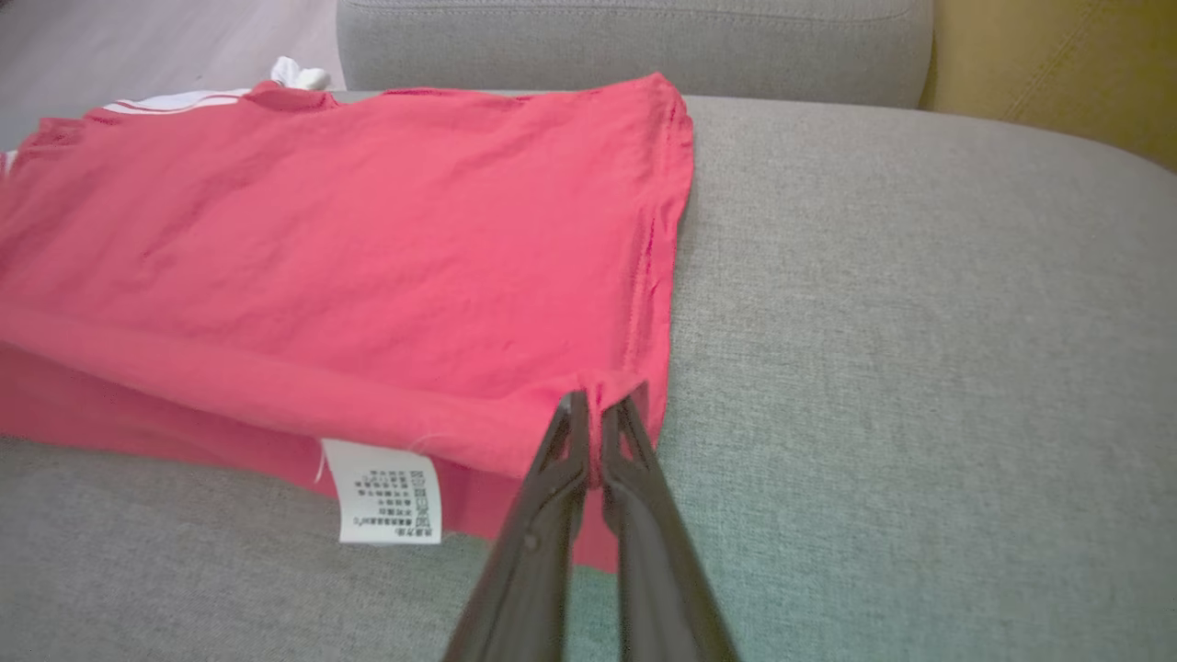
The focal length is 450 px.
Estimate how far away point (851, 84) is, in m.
0.36
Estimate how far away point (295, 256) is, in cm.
20.4
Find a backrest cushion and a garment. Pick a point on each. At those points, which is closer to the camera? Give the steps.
Backrest cushion: pixel (634, 42), depth ≈ 36.8 cm
Garment: pixel (350, 249), depth ≈ 20.5 cm
Depths: 20.5 < 36.8
Closer: garment
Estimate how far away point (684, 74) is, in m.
0.37
